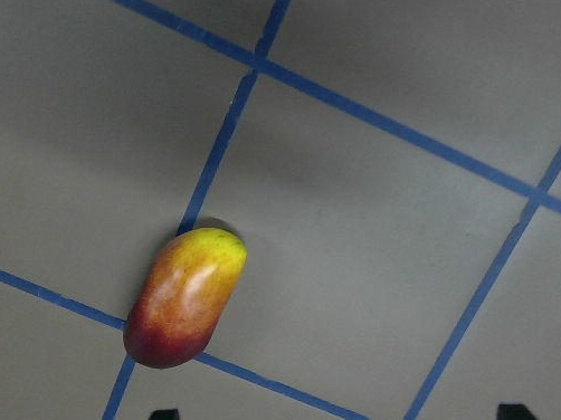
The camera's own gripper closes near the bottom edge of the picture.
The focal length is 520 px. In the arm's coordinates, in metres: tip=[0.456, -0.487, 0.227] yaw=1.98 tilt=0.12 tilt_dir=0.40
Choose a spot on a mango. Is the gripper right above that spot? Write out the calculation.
Mango: pixel (196, 271)
Where the gripper would land: (313, 237)
Error right in the image: about -0.082 m
Error up in the image: about -0.015 m
Image right, in the arm's axes = (cos(yaw), sin(yaw)) = (cos(1.98), sin(1.98)) = (-0.398, 0.917)
Image up, in the arm's axes = (-sin(yaw), cos(yaw)) = (-0.917, -0.398)
Move = error right * image right + error up * image up = -0.082 * (-0.398, 0.917) + (-0.015) * (-0.917, -0.398) = (0.046, -0.069) m
Goal = tip + move = (0.456, -0.487) + (0.046, -0.069) = (0.502, -0.556) m
Length of the move = sqrt(0.046^2 + (-0.069)^2) = 0.083 m
Lined up (within 0.02 m)? 0.083 >= 0.02, so no
